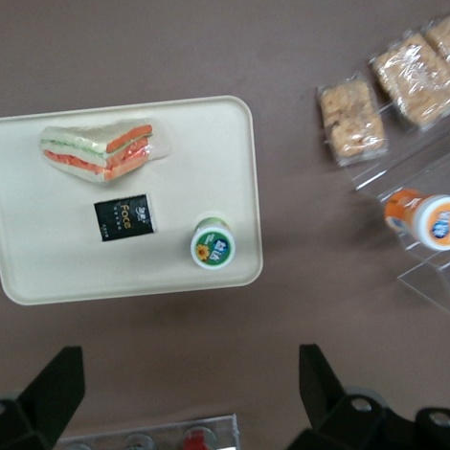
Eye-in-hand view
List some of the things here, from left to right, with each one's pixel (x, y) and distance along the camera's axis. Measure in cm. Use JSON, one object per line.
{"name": "wrapped sandwich", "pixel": [101, 153], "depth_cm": 40.7}
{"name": "black packet", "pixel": [125, 217], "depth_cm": 49.6}
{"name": "green white container", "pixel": [213, 247], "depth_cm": 45.1}
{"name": "wrapped sandwich", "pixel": [353, 125], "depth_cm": 46.0}

